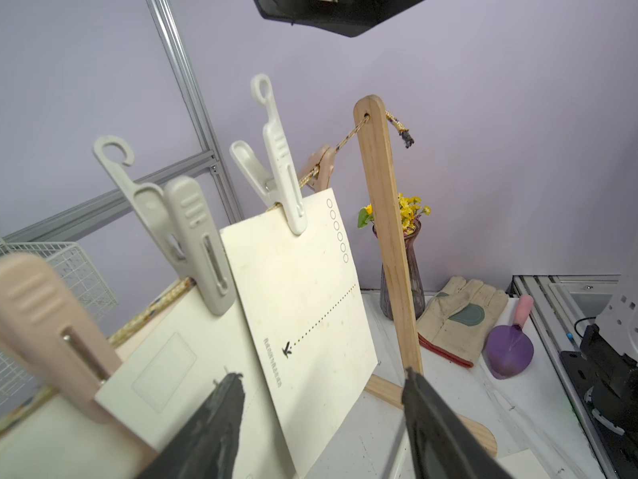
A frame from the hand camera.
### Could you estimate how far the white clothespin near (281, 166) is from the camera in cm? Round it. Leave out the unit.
14

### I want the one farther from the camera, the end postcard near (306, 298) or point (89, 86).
point (89, 86)

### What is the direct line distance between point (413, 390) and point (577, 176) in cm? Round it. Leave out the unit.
68

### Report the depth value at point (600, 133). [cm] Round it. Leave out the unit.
48

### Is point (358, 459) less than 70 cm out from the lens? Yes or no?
yes

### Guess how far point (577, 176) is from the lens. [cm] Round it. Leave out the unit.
52

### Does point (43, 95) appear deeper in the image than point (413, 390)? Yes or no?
yes

